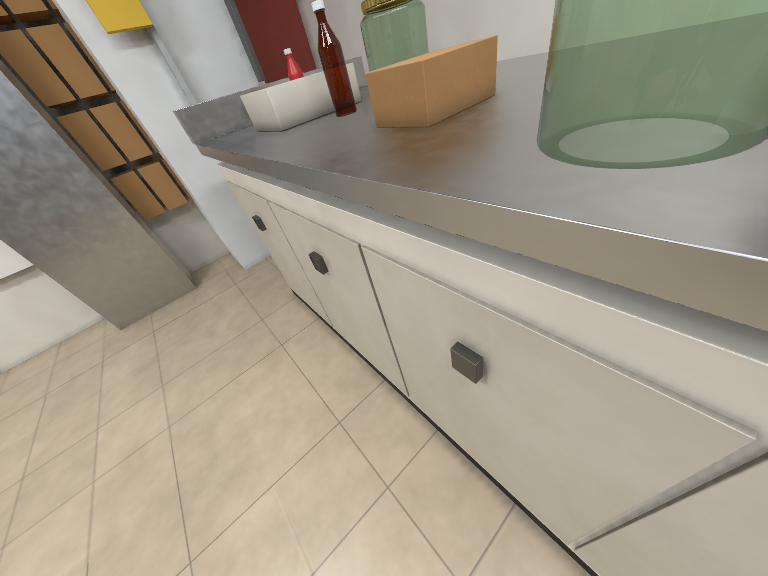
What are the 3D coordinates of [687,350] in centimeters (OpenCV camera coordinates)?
(24.9, 5.1, 22.1)

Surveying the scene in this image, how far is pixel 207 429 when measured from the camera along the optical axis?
1.21 metres

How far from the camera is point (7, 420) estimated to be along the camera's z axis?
5.010 ft

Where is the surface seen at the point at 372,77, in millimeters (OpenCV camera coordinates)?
(-23, -423, 543)

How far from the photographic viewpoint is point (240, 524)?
91.3cm

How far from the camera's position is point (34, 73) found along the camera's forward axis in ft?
4.68

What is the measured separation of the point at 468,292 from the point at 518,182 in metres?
0.17

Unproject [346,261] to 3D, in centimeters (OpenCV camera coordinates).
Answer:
(-9.4, -6.7, 67.9)

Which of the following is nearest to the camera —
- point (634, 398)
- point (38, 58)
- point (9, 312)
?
point (634, 398)

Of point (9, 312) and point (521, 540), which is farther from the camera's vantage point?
point (9, 312)

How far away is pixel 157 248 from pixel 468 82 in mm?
2245

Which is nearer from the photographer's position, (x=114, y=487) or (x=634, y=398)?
(x=634, y=398)

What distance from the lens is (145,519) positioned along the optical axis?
3.244 ft

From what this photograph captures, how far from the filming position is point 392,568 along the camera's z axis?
75.6cm

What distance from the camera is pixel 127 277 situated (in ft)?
6.12

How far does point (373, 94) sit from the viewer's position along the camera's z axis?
0.57 m

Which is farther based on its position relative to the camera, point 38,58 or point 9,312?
point 9,312

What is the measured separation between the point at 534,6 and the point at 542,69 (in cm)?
58.8

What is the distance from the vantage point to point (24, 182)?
4.719ft

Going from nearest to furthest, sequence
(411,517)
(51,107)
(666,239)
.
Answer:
(666,239) < (411,517) < (51,107)

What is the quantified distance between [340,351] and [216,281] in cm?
144.4

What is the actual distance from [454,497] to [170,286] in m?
2.30

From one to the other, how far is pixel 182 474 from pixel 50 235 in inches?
63.71
